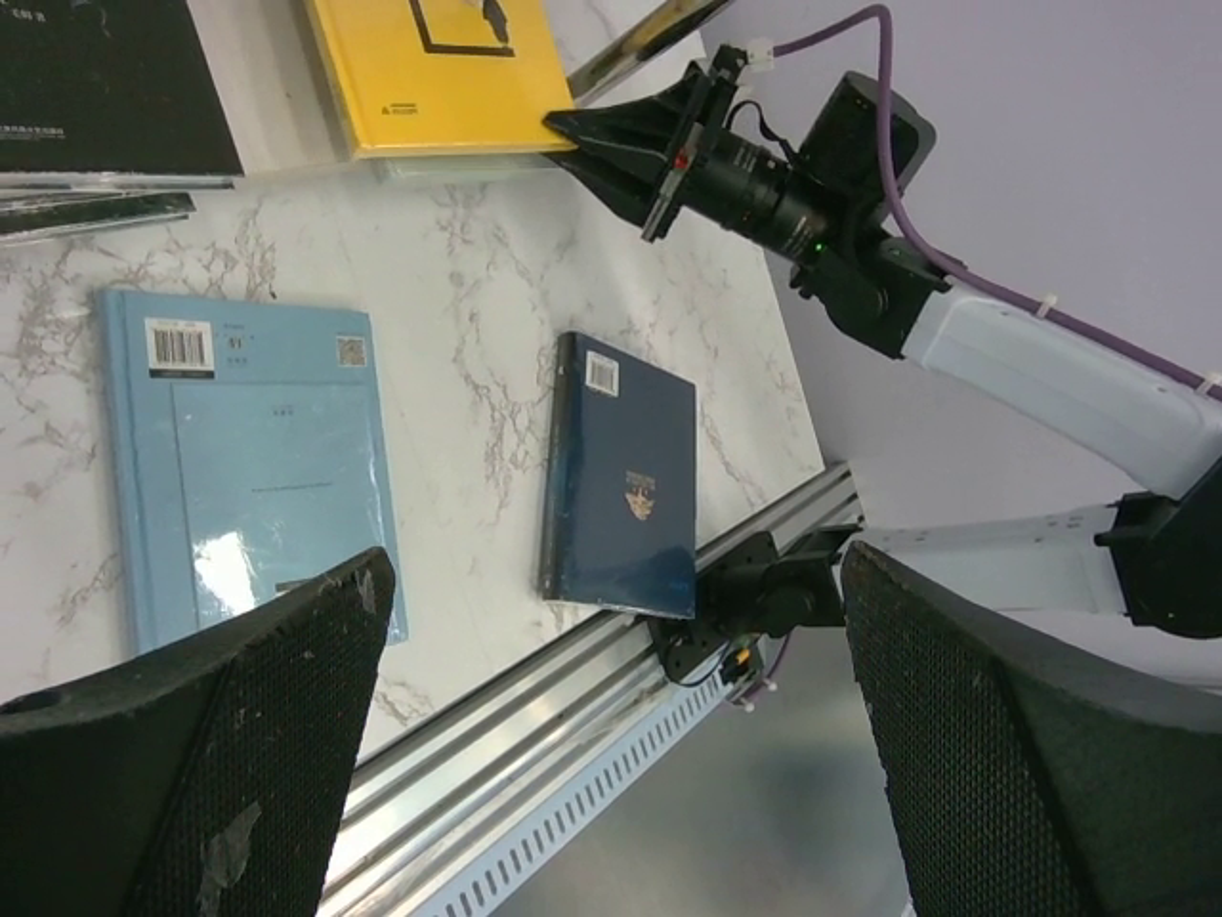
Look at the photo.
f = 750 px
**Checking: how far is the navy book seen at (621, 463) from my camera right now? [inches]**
Roughly 24.1 in.

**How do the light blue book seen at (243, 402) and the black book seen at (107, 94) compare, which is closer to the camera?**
That would be the black book.

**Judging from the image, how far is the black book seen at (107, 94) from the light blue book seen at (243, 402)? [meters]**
About 0.180 m apart.

